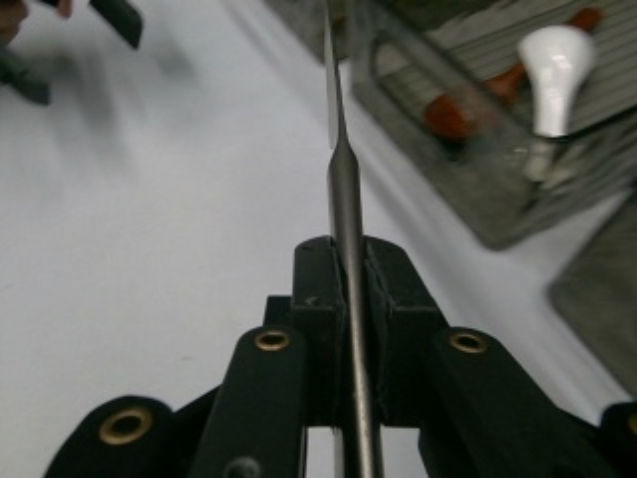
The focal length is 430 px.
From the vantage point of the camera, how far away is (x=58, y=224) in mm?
246

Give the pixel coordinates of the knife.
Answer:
[349,228]

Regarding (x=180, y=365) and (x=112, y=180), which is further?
(x=112, y=180)

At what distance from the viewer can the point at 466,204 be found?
21.6 cm

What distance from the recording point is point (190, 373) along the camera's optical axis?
19.3 centimetres

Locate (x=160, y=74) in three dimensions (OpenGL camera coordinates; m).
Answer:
(-0.119, 0.123, -0.319)

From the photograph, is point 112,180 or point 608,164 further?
point 112,180

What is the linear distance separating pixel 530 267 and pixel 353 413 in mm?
165

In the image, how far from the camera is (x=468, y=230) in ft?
0.74

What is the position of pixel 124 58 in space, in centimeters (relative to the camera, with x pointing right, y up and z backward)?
(-15.3, 14.2, -33.4)

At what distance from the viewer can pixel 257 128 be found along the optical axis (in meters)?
0.28

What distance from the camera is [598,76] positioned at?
0.28m

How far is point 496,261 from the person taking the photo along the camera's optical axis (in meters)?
0.21

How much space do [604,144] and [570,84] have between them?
0.362 feet

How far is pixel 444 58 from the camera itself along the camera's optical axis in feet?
0.60

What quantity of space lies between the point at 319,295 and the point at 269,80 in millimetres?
259

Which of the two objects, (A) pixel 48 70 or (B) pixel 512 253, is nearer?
(B) pixel 512 253

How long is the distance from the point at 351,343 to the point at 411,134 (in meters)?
0.17
